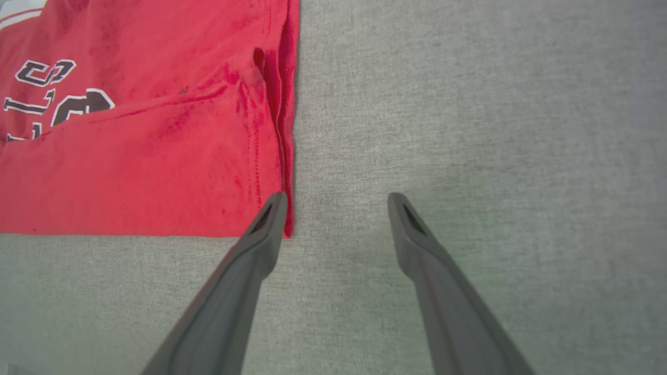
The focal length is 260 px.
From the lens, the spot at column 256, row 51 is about 16 cm away.
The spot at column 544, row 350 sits 11 cm from the camera.
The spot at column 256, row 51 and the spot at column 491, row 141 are 14 cm apart.
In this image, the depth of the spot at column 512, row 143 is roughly 12 cm.
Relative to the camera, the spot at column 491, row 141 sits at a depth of 12 cm.
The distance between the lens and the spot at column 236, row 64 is 16 cm.
